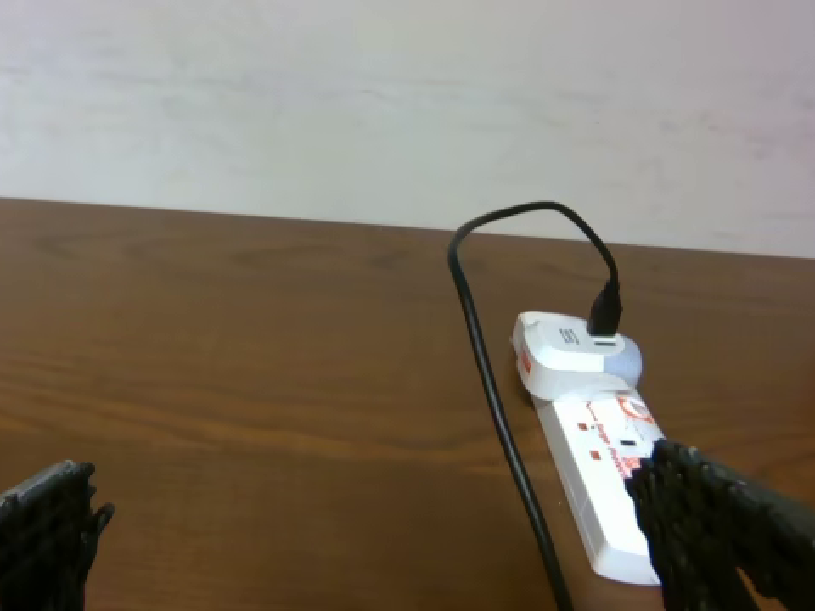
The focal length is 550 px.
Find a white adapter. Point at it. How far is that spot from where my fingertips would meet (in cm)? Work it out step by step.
Where the fingertips would meet: pixel (348, 505), depth ≈ 9.5 cm
White adapter: pixel (579, 370), depth ≈ 32.9 cm
Ahead = object depth - fingertip depth = 32.9 - 9.5 = 23.4 cm
Right of the fingertips ≈ 13.8 cm
Down from the fingertips ≈ 0.6 cm
Distance = sqrt(ahead^2 + right^2 + down^2) = sqrt(23.4^2 + 13.8^2 + 0.6^2) = 27.2 cm
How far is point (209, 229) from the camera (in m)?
0.58
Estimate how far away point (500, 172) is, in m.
0.59
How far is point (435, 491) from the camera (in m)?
0.30
